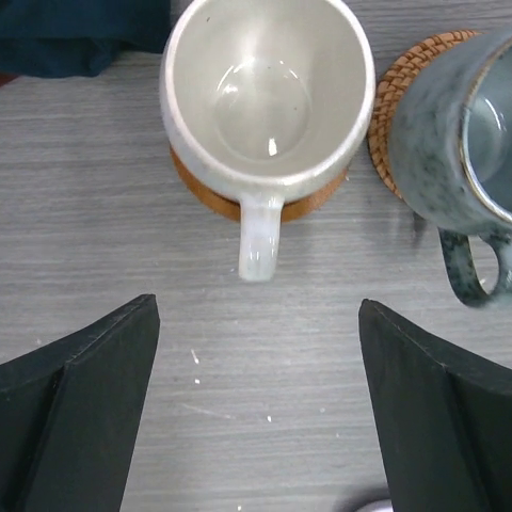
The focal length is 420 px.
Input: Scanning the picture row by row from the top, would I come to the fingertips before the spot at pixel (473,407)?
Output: yes
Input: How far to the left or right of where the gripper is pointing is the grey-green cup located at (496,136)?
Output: right: 13.1 centimetres
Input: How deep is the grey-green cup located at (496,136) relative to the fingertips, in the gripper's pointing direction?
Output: 11.8 centimetres
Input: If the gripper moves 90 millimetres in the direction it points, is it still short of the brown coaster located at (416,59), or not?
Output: yes
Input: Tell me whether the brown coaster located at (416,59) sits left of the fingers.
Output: no
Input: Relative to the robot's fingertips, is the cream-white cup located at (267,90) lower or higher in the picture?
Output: higher
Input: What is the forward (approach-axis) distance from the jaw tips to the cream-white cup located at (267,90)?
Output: 13.8 centimetres
